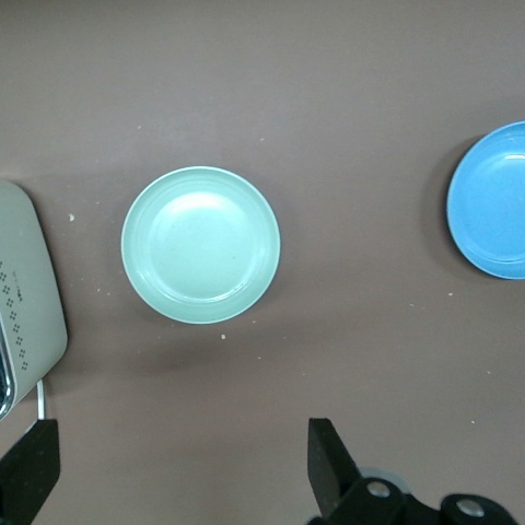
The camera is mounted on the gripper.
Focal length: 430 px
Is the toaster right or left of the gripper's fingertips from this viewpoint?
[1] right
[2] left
2
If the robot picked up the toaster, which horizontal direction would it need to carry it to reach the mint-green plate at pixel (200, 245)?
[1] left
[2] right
2
